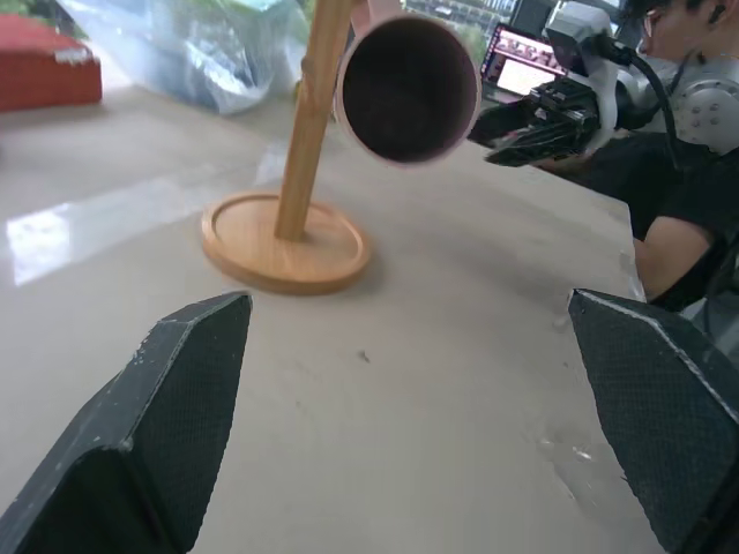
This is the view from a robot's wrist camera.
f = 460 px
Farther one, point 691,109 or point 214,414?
Point 691,109
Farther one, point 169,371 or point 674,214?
Point 674,214
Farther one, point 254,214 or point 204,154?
Point 204,154
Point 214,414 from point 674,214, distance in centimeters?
Approx. 89.7 centimetres
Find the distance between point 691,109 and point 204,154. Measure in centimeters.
Approx. 41.9 centimetres
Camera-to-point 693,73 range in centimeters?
Approx. 34.6 centimetres
